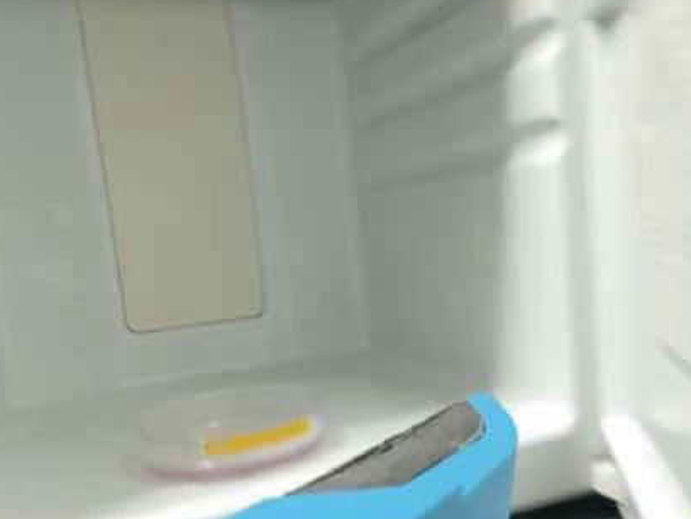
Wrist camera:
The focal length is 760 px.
**Question:** Please tell me whether the spot at pixel (226, 448) or the spot at pixel (160, 146) is farther from the camera.
**Answer:** spot at pixel (160, 146)

**Question:** Camera-wise, the spot at pixel (5, 116) or the spot at pixel (578, 233), which is closer?
**Answer:** spot at pixel (578, 233)

**Question:** Range to the spot at pixel (641, 262) (m)? A rough figure will do. Just the number.
**Answer:** 0.32

**Question:** Range to the spot at pixel (326, 312) (m)? A rough figure will do. Just the number.
**Answer:** 0.58

**Question:** what depth is the spot at pixel (383, 407) at
Report lengths in m. A rough figure will do. Just the number.
**Answer:** 0.41

